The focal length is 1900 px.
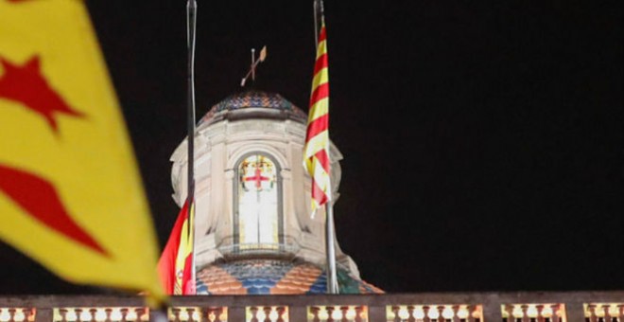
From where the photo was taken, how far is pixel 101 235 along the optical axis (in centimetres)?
2055

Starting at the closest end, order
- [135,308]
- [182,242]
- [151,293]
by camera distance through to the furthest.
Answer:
1. [151,293]
2. [135,308]
3. [182,242]

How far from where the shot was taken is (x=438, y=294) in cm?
2520

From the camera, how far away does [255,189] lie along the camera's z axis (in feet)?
167

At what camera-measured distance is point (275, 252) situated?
161ft

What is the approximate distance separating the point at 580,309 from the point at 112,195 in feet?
24.0

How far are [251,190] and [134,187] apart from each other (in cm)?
2951

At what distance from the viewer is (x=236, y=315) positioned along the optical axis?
81.4 ft

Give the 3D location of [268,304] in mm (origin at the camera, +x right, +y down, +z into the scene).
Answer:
(-565, 1883, 24953)

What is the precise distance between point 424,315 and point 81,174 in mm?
6048

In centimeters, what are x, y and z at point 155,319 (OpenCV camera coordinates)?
(-199, 202, 2416)

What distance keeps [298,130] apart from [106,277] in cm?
3143

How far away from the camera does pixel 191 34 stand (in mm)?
32500

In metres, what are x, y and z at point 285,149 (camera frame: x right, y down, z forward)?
(-0.73, -0.32, 51.28)

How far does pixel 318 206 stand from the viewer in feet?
99.0

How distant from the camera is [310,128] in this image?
103 ft

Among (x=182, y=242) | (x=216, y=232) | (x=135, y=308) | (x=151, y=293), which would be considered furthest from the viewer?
(x=216, y=232)

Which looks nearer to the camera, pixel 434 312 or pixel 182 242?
pixel 434 312

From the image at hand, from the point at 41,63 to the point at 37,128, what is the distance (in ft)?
2.96

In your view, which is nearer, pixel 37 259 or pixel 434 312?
pixel 37 259

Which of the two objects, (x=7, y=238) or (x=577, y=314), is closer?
(x=7, y=238)

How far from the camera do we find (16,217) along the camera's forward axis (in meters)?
20.9

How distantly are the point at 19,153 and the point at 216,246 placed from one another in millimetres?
28387
